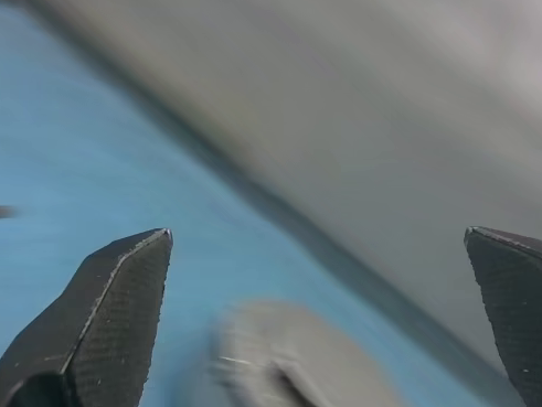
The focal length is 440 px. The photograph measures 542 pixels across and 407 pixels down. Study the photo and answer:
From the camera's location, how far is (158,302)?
97mm

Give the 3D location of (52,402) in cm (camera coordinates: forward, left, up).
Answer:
(5.8, 2.9, -2.7)

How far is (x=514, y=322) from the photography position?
0.08 metres

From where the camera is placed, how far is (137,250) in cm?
8.3

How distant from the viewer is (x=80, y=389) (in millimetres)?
60

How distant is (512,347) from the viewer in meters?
0.09

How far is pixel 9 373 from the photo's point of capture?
58 mm

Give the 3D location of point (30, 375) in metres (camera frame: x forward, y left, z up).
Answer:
(0.057, 0.032, -0.023)

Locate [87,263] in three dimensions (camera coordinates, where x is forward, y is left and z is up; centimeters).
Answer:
(7.6, 3.2, -1.1)

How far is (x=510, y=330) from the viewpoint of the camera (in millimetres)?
86

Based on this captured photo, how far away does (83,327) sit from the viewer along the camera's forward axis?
63 millimetres

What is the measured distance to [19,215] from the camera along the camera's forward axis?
0.740 ft
